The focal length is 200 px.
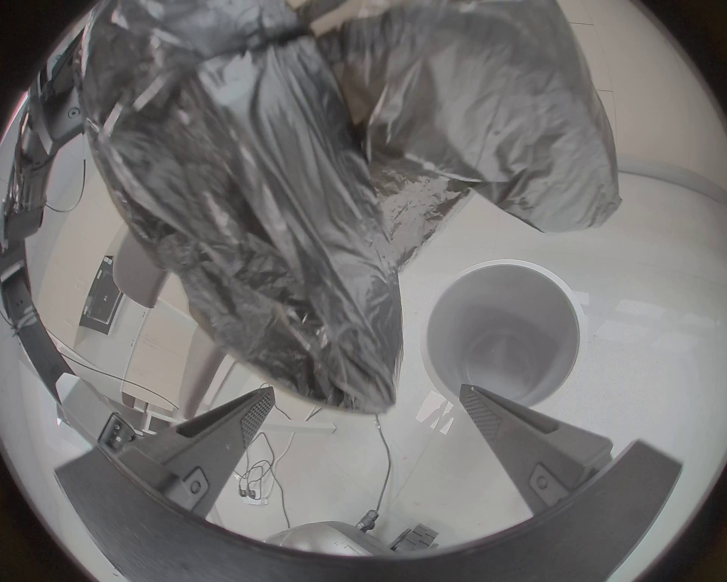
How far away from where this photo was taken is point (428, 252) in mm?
697

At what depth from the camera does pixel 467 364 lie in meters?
0.39
